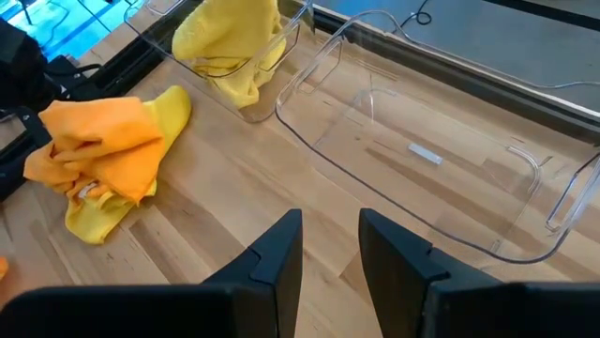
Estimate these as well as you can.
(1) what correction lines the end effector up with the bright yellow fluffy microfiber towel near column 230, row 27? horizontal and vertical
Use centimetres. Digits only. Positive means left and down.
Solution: +10.8, -9.0
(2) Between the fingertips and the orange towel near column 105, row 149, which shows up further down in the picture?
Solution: the fingertips
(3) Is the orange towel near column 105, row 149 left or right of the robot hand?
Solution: left
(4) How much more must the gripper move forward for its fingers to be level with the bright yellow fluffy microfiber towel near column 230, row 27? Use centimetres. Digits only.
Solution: 33.4
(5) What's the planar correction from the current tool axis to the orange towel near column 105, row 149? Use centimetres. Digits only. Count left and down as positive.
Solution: +26.1, +5.3
